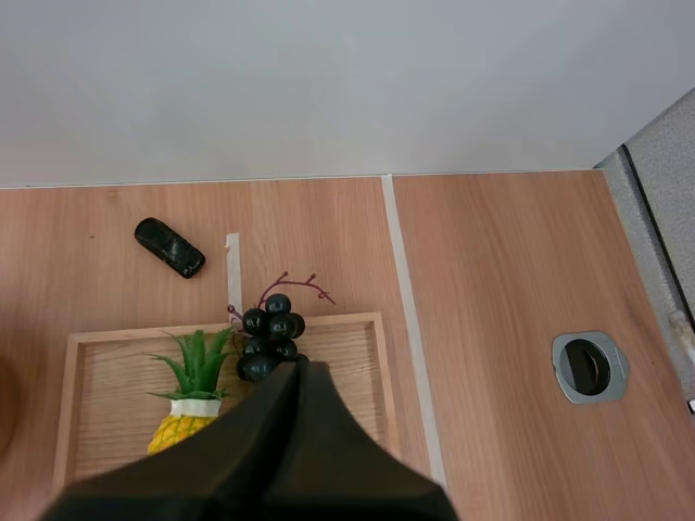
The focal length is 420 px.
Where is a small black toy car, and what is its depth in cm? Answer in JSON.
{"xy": [171, 249], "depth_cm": 37.8}
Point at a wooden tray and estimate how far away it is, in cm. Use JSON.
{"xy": [98, 368], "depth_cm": 34.8}
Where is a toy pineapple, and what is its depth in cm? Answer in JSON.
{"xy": [185, 418], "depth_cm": 30.0}
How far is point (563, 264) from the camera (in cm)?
45.2
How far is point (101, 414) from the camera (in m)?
0.34
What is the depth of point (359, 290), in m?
0.41
